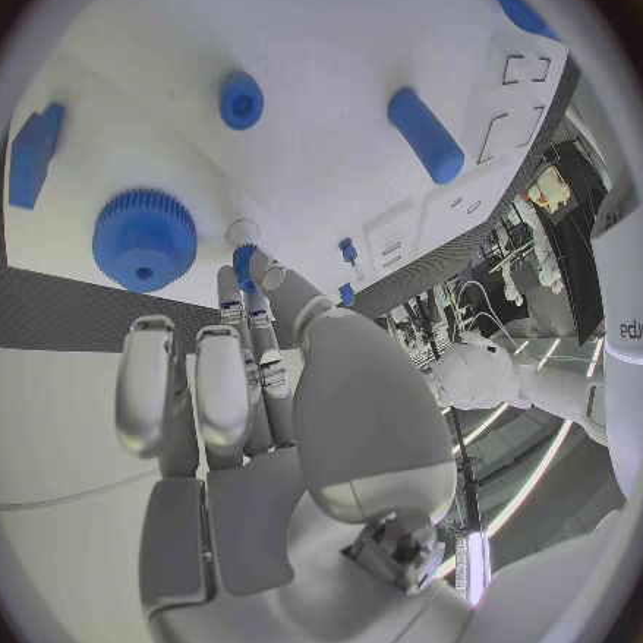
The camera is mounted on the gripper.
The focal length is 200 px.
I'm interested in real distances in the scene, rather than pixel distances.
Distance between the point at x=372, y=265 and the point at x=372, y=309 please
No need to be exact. 27 cm
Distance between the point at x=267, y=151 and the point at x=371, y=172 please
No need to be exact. 7 cm
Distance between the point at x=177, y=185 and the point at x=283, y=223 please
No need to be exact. 7 cm
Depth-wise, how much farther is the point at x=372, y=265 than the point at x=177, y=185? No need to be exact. 19 cm
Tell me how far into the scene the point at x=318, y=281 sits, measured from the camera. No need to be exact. 24 cm
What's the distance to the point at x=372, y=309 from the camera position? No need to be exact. 52 cm
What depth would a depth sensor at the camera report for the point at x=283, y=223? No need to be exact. 13 cm
